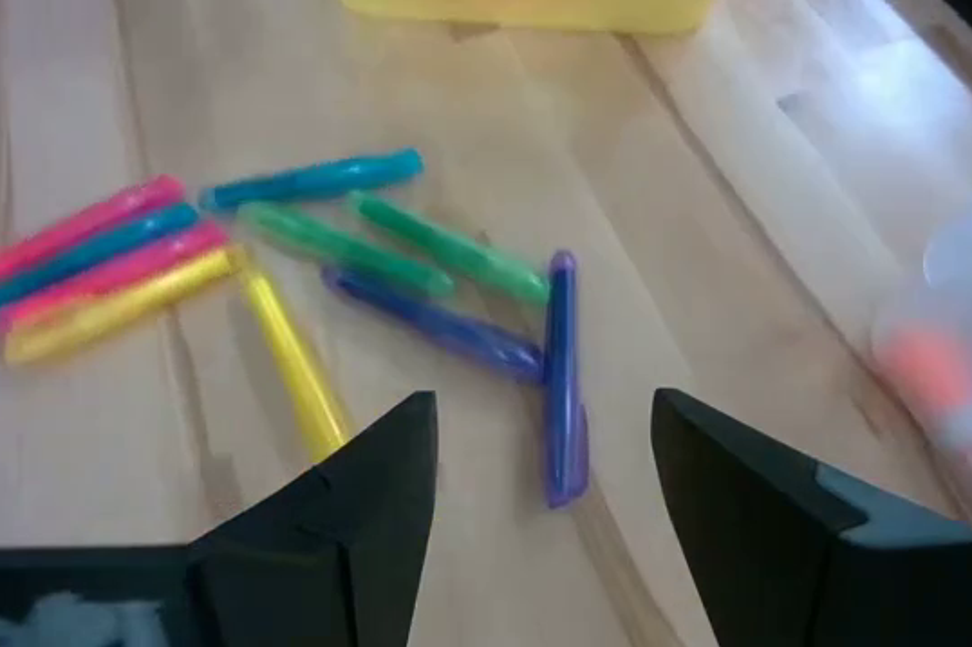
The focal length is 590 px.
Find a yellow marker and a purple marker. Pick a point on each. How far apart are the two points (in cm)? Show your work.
Yellow marker: pixel (40, 340), depth ≈ 20.7 cm
Purple marker: pixel (566, 423), depth ≈ 18.7 cm
Offset in the image plane ≈ 18.6 cm
Depth offset = 20.7 - 18.7 = 2.0 cm
Distance = √(offset in the image plane² + depth offset²) = √(18.6² + 2.0²) = 18.7 cm
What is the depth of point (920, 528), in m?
0.061
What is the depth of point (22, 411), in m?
0.204
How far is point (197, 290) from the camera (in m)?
0.220
